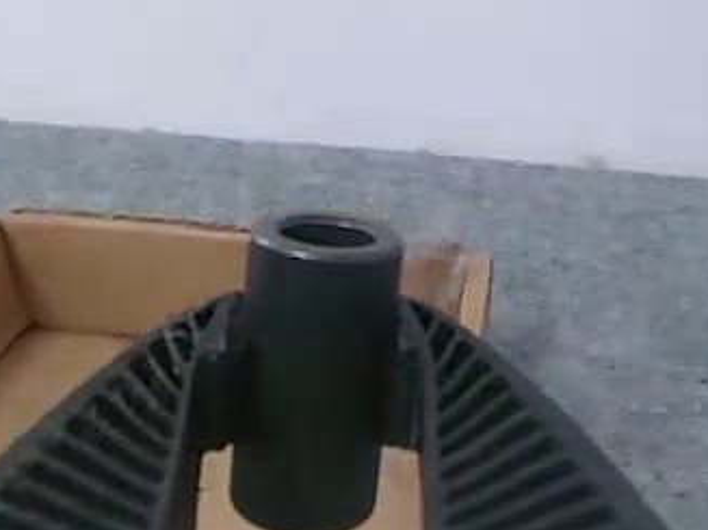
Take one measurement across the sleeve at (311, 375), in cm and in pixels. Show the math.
True size ≈ 2.0 cm
Endpoints: (237, 375), (399, 375)
Apparent size = 399 − 237 = 162 px
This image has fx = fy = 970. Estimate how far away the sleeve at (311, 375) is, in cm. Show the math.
Depth = focal length × true size / apparent size = 970 × 2.0 / 162 = 12.0 cm
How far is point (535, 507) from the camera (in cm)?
8.6
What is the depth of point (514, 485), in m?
0.089
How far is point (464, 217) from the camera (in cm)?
41.6
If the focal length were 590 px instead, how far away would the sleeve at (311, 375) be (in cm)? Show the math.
Depth = focal length × true size / apparent size = 590 × 2.0 / 162 = 7.3 cm
